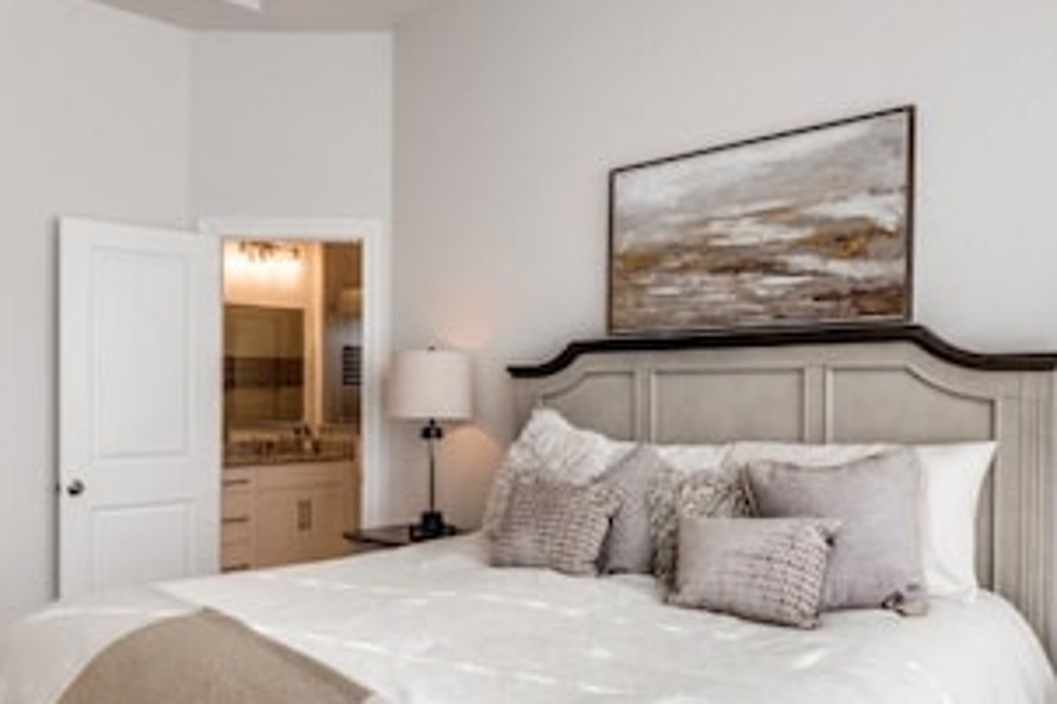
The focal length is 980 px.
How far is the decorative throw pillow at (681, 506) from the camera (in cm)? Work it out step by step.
Edge pixels: (673, 470), (673, 585)
Physical size: about 31.0 cm
Size in the image = 585 - 470 = 115 px
Depth = focal length * physical size / size in the image = 980 * 31.0 / 115 = 264.2 cm
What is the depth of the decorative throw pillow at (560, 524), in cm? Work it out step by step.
Edge pixels: (495, 516), (609, 533)
Physical size: about 31.7 cm
Size in the image = sqrt((609 - 495)^2 + (533 - 516)^2) = 115 px
Depth = focal length * physical size / size in the image = 980 * 31.7 / 115 = 270.1 cm
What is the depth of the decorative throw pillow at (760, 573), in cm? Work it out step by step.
Edge pixels: (673, 572), (828, 572)
Physical size: about 34.9 cm
Size in the image = 828 - 673 = 155 px
Depth = focal length * physical size / size in the image = 980 * 34.9 / 155 = 220.7 cm
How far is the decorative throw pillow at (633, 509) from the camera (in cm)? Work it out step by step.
Edge pixels: (638, 444), (619, 574)
Physical size: about 36.0 cm
Size in the image = sqrt((638 - 619)^2 + (574 - 444)^2) = 131 px
Depth = focal length * physical size / size in the image = 980 * 36.0 / 131 = 269.3 cm
